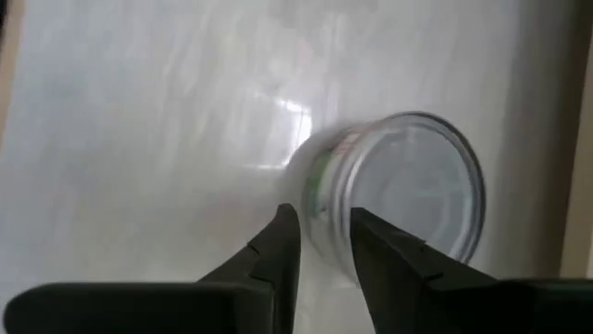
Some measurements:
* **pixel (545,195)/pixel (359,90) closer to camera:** Pixel (359,90).
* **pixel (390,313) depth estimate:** 7.2 centimetres.
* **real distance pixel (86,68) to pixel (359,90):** 11.7 centimetres.
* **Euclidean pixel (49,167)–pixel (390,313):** 12.5 centimetres.
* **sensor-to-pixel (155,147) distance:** 12.2 centimetres.
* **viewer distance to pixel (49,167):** 11.1 centimetres.
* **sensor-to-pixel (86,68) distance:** 11.3 centimetres.
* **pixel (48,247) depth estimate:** 11.3 centimetres.
